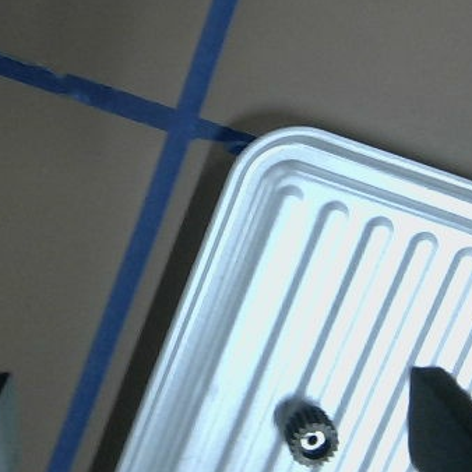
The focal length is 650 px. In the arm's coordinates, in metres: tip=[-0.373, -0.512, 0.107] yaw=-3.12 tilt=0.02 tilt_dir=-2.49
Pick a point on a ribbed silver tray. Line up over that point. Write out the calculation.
Ribbed silver tray: at (354, 266)
Where the gripper would land: (186, 268)
Error right in the image ≈ 0.070 m
Error up in the image ≈ 0.000 m
Image right, in the arm's axes = (cos(yaw), sin(yaw)) = (cos(-3.12), sin(-3.12)) = (-1.000, -0.022)
Image up, in the arm's axes = (-sin(yaw), cos(yaw)) = (0.022, -1.000)
Move = error right × image right + error up × image up = 0.070 × (-1.000, -0.022) + 0.000 × (0.022, -1.000) = (-0.070, -0.002) m
New position = tip + move = (-0.373, -0.512) + (-0.070, -0.002) = (-0.443, -0.514) m
Length of the move = √((-0.070)² + (-0.002)²) = 0.070 m
Lined up before the move (within 0.02 m)? 0.070 ≥ 0.02, so no
